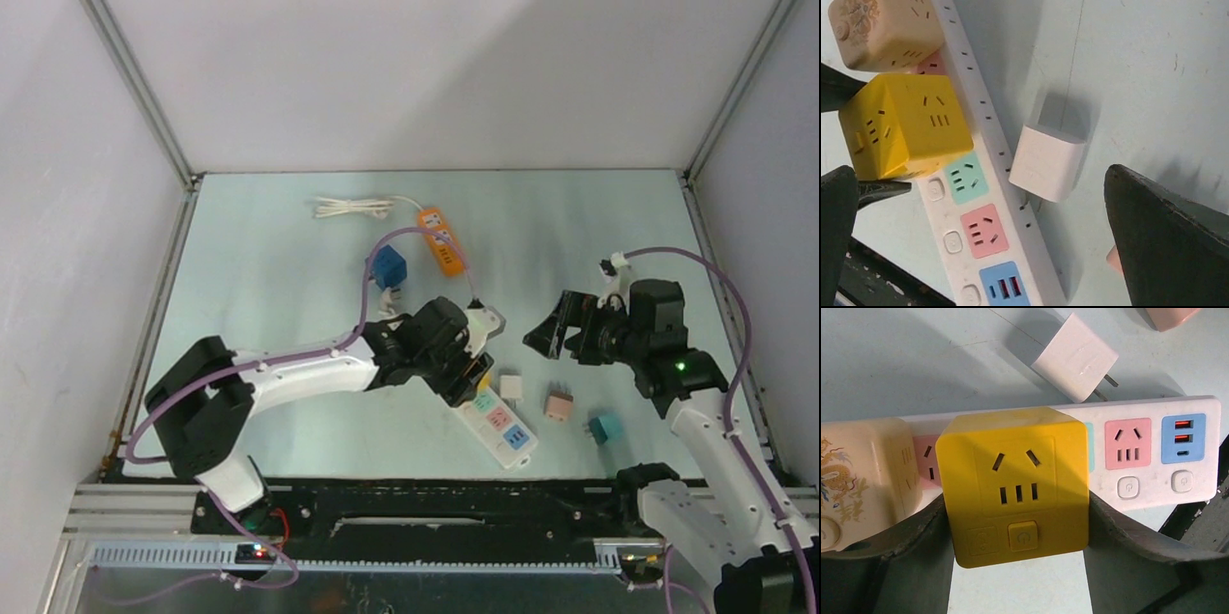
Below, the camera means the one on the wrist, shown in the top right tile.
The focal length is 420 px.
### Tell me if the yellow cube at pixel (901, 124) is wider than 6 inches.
No

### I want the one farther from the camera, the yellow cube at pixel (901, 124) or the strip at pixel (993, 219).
The strip lies farther out.

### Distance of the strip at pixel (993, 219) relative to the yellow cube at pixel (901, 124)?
Around 9.9 centimetres.

